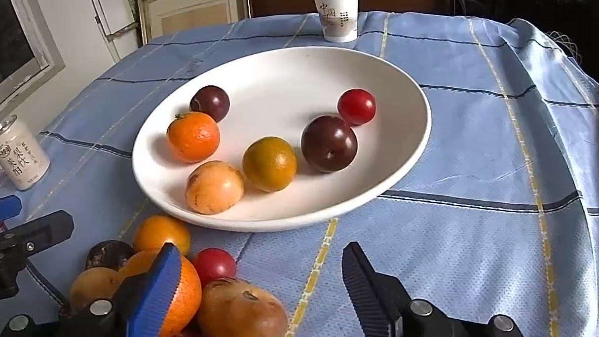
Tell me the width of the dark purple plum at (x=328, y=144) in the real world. My estimate is 0.039 metres.
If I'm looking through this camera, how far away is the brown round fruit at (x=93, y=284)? I'd say 0.145 metres.
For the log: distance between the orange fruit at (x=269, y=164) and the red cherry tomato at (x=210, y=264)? About 0.074 metres apart.
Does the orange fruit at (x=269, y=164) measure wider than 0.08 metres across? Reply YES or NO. NO
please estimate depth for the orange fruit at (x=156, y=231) About 0.181 metres from the camera.
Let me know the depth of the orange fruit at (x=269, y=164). I'd estimate 0.198 metres.
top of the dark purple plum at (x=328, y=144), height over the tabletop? It reaches 0.046 metres.
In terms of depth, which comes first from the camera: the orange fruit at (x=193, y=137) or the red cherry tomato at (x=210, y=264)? I'd say the red cherry tomato.
